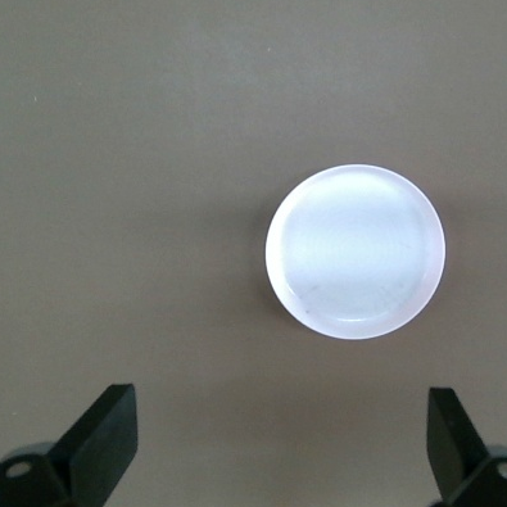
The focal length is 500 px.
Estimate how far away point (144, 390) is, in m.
0.552
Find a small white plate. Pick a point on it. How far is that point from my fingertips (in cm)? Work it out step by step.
Where the fingertips would meet: pixel (287, 399), depth ~ 16.4 cm
Small white plate: pixel (356, 243), depth ~ 52.8 cm
Ahead = object depth - fingertip depth = 52.8 - 16.4 = 36.4 cm
Right of the fingertips ~ 4.9 cm
Down from the fingertips ~ -3.4 cm
Straight-line distance = sqrt(ahead**2 + right**2 + down**2) = sqrt(36.4**2 + 4.9**2 + (-3.4)**2) = 36.9 cm
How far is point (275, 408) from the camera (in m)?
0.558
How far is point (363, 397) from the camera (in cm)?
55.8
